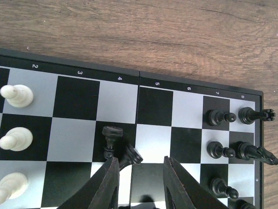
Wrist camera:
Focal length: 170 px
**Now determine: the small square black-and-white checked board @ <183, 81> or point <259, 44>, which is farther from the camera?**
point <259, 44>

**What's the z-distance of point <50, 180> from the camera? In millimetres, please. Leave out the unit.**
121

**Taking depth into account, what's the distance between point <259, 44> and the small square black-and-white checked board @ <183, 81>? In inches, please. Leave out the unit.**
5.3

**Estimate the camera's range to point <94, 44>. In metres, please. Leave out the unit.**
0.155

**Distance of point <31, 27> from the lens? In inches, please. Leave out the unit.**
5.6

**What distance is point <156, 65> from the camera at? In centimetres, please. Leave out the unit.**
17.0

